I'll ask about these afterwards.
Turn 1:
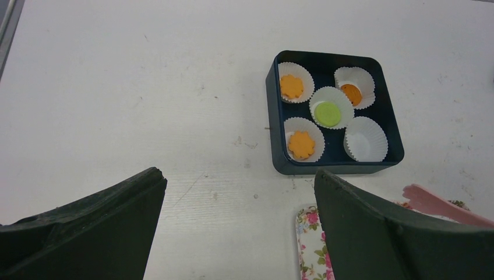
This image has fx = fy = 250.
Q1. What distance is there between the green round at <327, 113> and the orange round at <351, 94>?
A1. 6.5 cm

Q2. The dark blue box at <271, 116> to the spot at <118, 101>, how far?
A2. 23.4 cm

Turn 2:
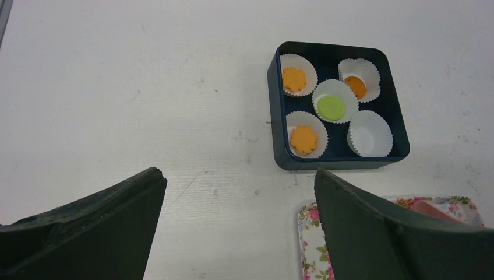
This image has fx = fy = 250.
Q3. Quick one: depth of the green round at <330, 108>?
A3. 40.8 cm

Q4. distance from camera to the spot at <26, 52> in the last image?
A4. 36.6 cm

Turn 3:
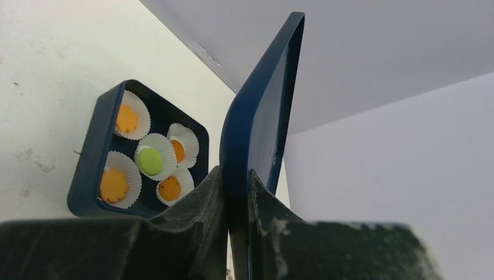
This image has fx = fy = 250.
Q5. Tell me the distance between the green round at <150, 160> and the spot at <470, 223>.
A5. 80.2 cm

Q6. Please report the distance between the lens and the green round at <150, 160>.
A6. 39.9 cm

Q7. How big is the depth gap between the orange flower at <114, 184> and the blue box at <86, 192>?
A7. 5.8 cm

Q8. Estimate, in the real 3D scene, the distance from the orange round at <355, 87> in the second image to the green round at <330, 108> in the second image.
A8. 6.6 cm

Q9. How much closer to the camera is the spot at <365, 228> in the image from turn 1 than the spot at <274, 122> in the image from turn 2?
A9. 29.0 cm

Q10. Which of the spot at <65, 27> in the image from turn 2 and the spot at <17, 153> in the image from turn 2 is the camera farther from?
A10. The spot at <65, 27> in the image from turn 2

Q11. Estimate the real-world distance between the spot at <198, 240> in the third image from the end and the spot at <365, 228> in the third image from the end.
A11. 28.5 cm

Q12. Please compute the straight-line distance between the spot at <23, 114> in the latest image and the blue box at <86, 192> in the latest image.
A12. 11.4 cm

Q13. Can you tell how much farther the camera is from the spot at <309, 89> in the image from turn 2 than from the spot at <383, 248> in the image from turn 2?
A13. 32.7 cm

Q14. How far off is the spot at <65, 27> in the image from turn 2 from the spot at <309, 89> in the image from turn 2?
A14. 39.4 cm

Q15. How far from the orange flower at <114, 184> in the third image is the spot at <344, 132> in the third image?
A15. 82.3 cm

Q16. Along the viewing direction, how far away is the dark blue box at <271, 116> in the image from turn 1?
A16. 39.1 cm

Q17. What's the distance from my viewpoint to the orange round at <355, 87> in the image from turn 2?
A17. 43.0 cm

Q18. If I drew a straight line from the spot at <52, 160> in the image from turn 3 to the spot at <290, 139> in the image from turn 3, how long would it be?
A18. 87.2 cm

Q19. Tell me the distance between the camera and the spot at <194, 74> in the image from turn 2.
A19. 39.8 cm

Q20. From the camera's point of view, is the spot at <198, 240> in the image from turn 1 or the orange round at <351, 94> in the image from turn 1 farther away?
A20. The orange round at <351, 94> in the image from turn 1

